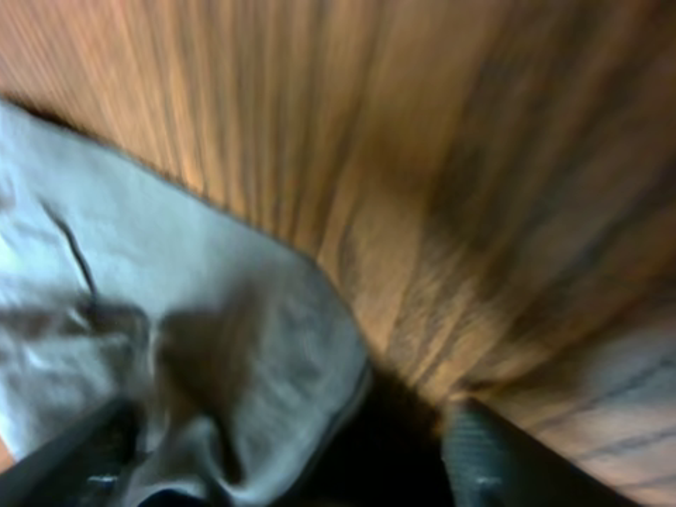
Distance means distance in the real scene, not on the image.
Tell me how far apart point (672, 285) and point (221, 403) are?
9.9 centimetres

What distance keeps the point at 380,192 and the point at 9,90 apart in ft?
0.34

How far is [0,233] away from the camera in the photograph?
12.7 cm

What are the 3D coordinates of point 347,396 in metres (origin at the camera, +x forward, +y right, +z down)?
(0.116, 0.002, 0.036)

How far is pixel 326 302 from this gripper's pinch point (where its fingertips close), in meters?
0.03

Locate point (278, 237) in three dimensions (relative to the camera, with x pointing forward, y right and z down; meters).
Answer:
(0.093, -0.012, -0.003)

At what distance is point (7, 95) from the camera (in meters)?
0.11

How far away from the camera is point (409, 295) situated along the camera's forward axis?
84 millimetres

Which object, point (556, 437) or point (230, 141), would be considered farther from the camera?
point (556, 437)

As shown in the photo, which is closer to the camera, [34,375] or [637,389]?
[637,389]

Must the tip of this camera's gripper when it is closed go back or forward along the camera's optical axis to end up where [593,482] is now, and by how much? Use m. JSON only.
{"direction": "back", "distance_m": 0.032}

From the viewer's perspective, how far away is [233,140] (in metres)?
0.07

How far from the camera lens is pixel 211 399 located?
11.8 centimetres

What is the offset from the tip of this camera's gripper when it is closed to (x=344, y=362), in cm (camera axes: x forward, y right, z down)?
(1.6, 1.0, -0.8)

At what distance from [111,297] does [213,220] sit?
48mm

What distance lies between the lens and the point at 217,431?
4.67 inches

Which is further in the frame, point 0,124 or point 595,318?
point 0,124

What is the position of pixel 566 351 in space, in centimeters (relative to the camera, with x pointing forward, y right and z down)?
(7.4, 3.5, 1.5)

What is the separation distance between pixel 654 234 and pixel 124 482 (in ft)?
0.29

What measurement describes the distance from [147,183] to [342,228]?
0.05 metres

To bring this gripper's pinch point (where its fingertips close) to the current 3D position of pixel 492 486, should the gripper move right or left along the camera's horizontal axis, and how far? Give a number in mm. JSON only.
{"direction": "right", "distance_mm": 34}

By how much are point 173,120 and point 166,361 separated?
2.70 inches

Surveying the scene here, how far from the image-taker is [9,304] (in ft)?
0.43

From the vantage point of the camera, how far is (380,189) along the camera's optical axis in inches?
2.63

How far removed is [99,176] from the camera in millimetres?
107

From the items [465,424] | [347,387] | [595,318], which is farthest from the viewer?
[347,387]

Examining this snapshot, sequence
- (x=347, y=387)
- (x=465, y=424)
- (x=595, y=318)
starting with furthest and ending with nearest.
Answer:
(x=347, y=387)
(x=465, y=424)
(x=595, y=318)
